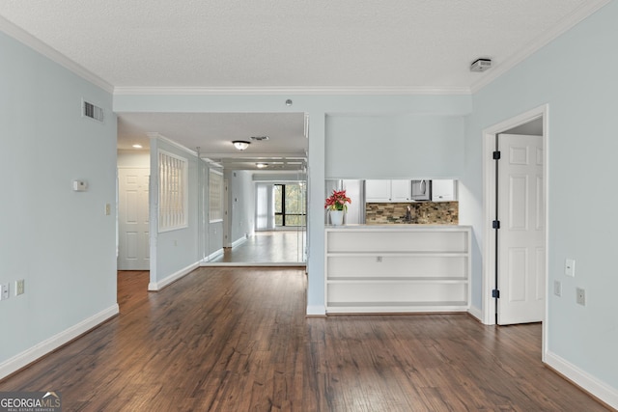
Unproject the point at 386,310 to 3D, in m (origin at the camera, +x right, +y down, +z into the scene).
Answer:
(0.96, 1.29, 4.44)

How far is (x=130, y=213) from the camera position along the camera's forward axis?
732 centimetres

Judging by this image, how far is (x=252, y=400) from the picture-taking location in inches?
96.1

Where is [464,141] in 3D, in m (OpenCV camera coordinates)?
(2.00, -0.83, 4.63)

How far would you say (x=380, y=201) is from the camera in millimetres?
5836

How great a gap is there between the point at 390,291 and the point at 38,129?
4.10m

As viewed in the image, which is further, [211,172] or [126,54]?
[211,172]

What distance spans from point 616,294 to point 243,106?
3909 millimetres

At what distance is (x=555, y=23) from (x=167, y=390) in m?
4.06

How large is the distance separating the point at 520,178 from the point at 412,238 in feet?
4.63

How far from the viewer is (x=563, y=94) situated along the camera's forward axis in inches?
112

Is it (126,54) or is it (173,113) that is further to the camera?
(173,113)

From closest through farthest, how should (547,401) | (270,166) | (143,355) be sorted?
(547,401)
(143,355)
(270,166)

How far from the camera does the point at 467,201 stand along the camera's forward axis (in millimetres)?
4508

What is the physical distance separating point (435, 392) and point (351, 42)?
9.40 ft

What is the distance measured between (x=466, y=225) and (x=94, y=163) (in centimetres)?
447

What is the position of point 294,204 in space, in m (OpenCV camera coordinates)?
(-0.64, -0.09, 16.38)

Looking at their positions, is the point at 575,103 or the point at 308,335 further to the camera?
the point at 308,335

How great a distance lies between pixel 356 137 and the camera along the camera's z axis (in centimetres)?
463

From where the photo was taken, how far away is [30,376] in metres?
2.81

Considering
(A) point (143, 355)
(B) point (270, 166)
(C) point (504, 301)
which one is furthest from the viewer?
(B) point (270, 166)

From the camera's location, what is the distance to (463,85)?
14.2ft

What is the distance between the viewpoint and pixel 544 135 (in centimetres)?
307
